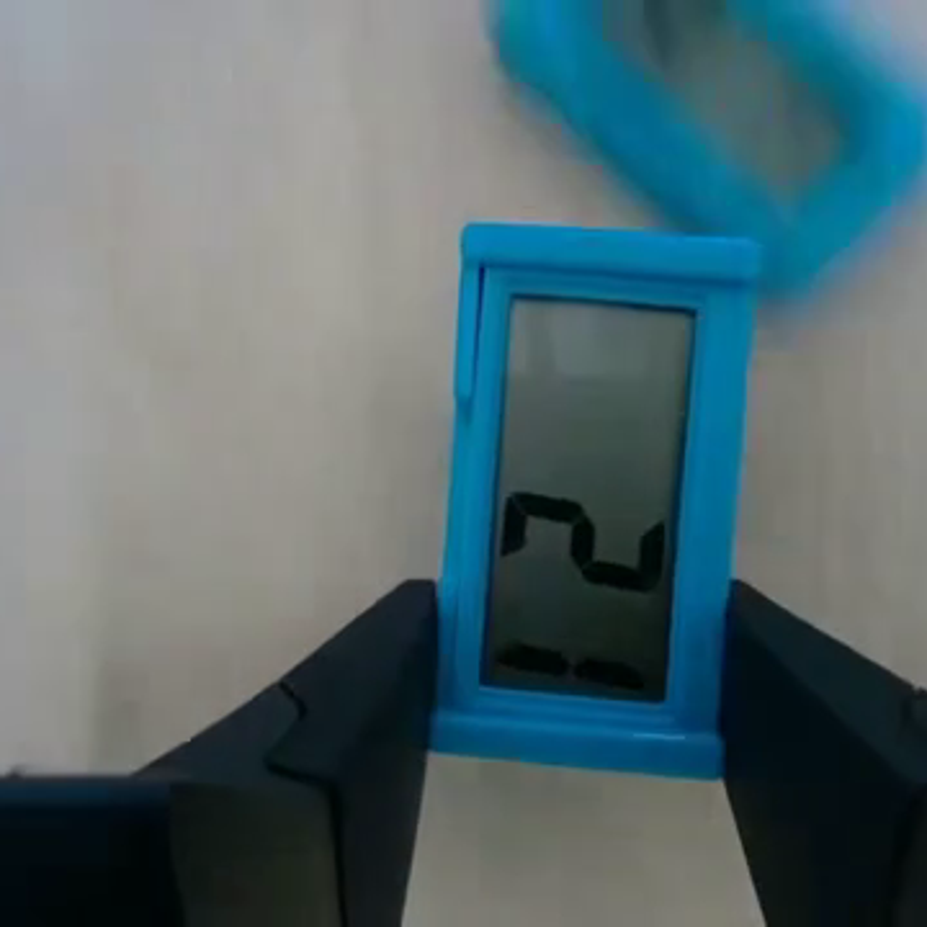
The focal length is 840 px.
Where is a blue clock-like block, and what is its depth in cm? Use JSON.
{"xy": [665, 271], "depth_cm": 9.3}
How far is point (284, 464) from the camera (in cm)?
12.7
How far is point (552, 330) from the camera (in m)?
0.097
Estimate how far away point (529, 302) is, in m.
0.097
